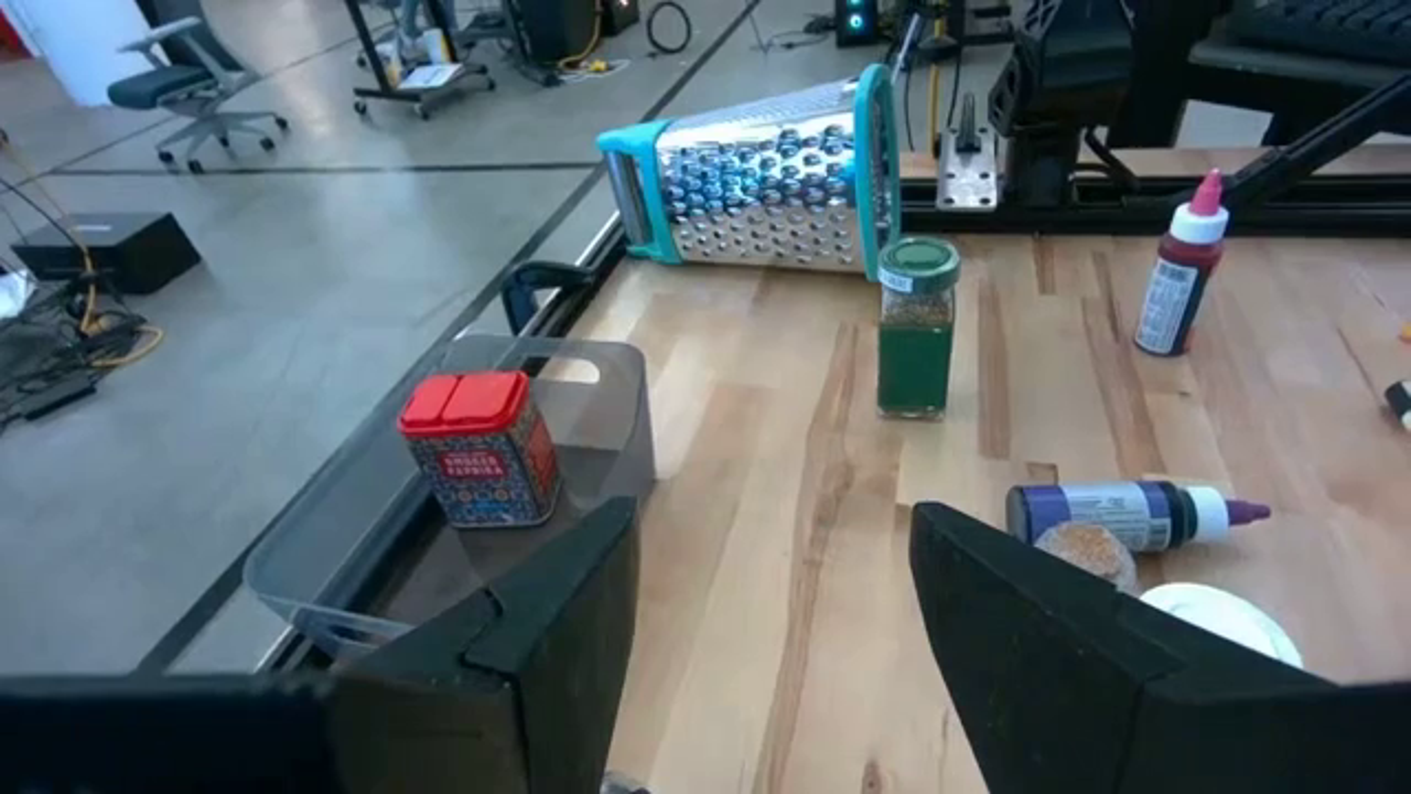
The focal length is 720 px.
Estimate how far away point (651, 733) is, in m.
0.32
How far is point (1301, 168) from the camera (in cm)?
52.9
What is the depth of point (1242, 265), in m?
0.54
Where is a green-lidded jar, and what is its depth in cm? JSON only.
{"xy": [916, 329], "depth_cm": 40.8}
